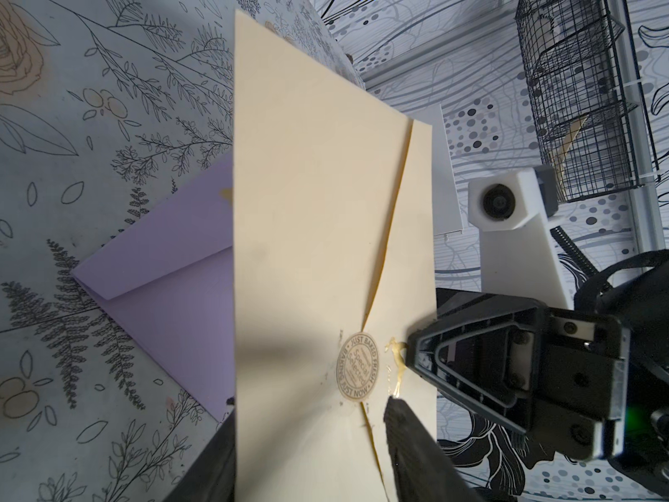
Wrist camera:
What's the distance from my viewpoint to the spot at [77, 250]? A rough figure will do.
About 0.11 m.
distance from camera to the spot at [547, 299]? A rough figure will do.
About 0.18 m.
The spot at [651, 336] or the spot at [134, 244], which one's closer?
The spot at [134, 244].
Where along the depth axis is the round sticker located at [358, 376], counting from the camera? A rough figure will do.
About 0.12 m.
